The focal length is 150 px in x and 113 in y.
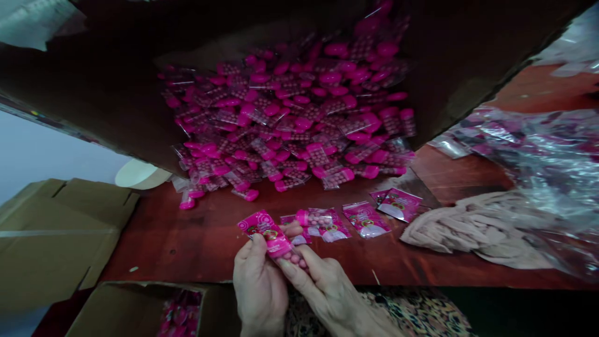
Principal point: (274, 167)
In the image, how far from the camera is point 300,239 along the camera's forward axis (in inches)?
11.09

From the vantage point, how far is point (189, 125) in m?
0.373

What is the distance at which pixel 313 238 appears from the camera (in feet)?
0.926

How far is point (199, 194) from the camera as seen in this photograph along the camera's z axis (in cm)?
40.1

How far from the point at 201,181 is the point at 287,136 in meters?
0.260

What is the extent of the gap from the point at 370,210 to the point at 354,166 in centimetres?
12.9

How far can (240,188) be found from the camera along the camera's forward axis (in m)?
0.364

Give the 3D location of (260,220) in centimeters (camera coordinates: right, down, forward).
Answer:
(-1.8, 9.0, 18.9)

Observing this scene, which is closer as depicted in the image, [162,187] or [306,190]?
[306,190]

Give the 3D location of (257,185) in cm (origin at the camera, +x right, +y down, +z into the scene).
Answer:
(-4.3, 6.1, 37.9)

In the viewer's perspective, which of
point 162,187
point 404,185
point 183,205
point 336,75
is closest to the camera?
point 336,75

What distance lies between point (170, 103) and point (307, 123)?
341 millimetres

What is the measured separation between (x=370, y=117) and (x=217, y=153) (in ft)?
1.102

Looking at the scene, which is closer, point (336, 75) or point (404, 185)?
point (336, 75)

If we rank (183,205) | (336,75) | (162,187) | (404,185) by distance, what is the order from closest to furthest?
(336,75) < (404,185) < (183,205) < (162,187)

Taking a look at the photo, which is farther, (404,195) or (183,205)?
(183,205)

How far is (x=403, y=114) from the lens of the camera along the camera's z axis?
10.83 inches

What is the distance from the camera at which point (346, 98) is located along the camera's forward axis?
0.314 m

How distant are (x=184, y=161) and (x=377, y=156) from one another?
1.456 feet

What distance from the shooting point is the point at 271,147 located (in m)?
0.358

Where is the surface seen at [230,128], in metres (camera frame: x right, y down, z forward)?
(-0.106, -0.125, 0.358)

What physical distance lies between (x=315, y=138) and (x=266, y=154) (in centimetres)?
13.5

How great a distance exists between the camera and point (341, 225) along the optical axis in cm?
28.5
